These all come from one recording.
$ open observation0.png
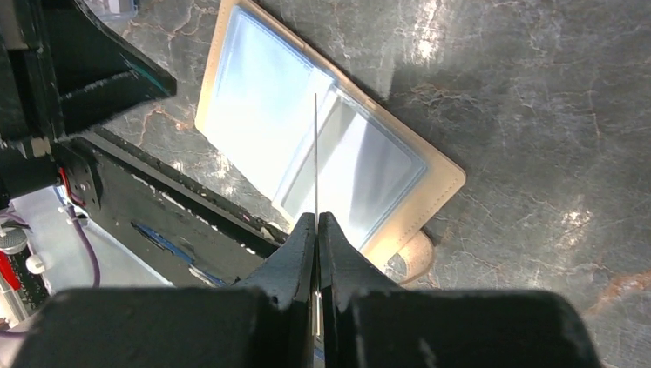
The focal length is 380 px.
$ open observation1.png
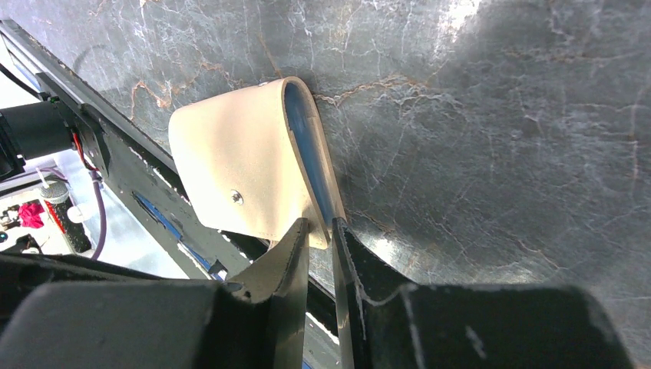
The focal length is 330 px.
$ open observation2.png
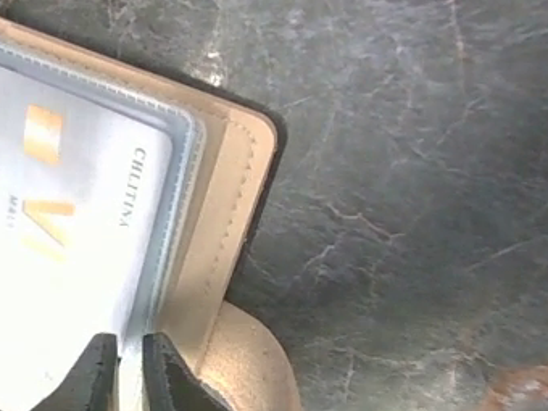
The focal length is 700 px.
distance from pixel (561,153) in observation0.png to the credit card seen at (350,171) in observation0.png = 3.6 inches
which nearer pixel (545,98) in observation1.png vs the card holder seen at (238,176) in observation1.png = Pixel (545,98) in observation1.png
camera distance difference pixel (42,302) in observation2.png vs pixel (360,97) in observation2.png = 1.2 inches
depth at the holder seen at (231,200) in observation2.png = 5.3 inches
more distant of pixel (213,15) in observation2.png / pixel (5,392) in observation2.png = Pixel (5,392) in observation2.png
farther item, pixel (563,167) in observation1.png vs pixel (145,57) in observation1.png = Pixel (145,57) in observation1.png
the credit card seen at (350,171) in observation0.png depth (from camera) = 7.5 inches
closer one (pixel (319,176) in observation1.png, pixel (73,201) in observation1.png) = Pixel (319,176) in observation1.png
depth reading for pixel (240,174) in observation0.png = 10.4 inches
